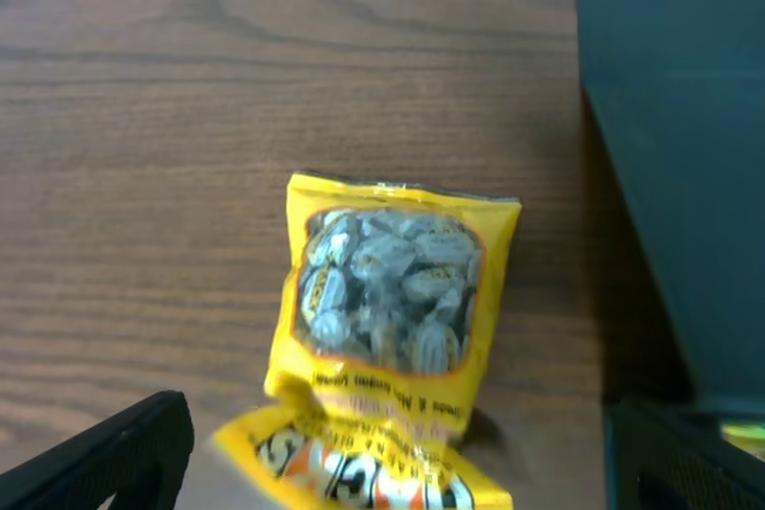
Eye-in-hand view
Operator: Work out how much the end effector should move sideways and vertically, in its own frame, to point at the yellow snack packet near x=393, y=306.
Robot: 0.1 cm left; 2.6 cm down
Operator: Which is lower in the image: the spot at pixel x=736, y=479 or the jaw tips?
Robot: the spot at pixel x=736, y=479
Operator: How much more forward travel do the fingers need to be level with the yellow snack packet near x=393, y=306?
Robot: 8.5 cm
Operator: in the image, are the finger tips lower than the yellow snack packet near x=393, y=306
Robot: yes
